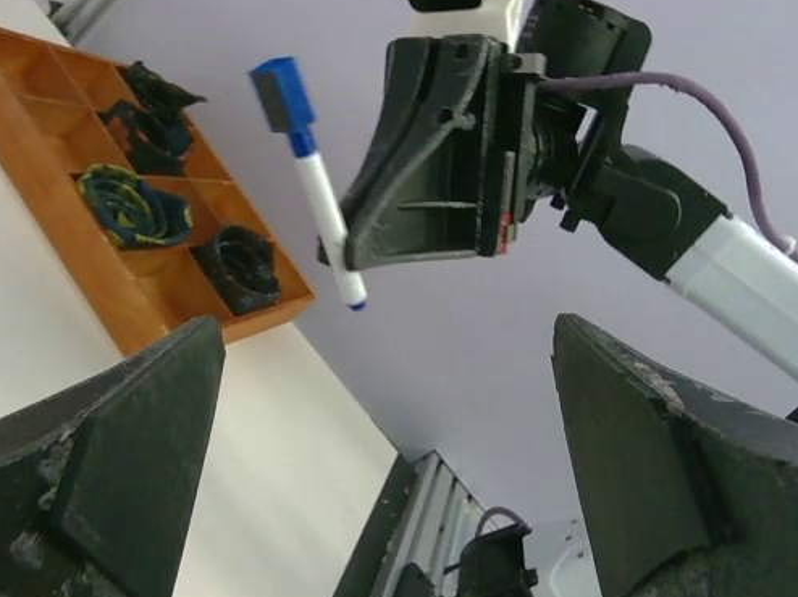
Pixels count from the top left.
- fingertips to the blue-capped pen at (275, 78) along approach axis: 93 millimeters.
- the blue-capped pen at (275, 78) L/R: Left.
